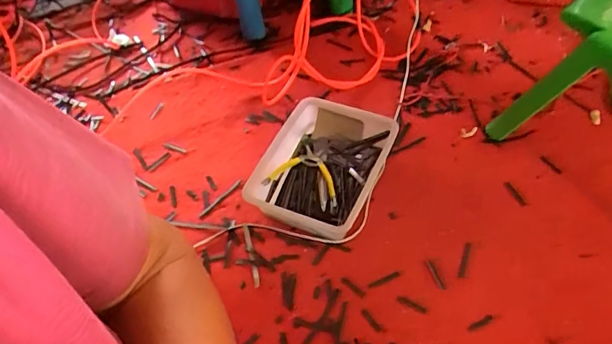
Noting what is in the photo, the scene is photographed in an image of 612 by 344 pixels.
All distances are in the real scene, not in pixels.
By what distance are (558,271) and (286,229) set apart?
18.05 inches

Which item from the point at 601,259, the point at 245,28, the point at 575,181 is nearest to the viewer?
the point at 601,259

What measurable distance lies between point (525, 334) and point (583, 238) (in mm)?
199

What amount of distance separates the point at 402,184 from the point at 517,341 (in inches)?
12.20

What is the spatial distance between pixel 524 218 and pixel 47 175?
0.772m

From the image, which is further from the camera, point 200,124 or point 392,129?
point 200,124

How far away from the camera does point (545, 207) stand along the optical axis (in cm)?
81.5

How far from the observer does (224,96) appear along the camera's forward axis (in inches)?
46.67

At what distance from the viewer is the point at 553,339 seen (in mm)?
698

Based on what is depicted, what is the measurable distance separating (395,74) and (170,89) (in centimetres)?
57.7

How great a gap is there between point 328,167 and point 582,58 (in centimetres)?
45.9

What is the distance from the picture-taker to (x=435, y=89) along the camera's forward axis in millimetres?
1002

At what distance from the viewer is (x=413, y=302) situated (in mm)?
755

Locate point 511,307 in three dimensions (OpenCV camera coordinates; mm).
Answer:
(317, 210, 730)

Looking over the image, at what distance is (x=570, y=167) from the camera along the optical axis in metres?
0.862

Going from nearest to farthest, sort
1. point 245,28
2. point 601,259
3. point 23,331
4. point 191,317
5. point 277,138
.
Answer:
point 23,331 → point 191,317 → point 601,259 → point 277,138 → point 245,28

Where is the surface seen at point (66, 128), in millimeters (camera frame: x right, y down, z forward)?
(-141, -25, 278)

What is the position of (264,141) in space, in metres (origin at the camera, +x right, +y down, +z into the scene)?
(-0.091, -0.065, 1.024)

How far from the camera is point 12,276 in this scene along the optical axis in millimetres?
195

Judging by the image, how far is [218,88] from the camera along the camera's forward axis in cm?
119.9

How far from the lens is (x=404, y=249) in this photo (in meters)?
0.811

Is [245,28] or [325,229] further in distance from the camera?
[245,28]

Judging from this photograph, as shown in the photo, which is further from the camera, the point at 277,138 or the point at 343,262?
the point at 277,138
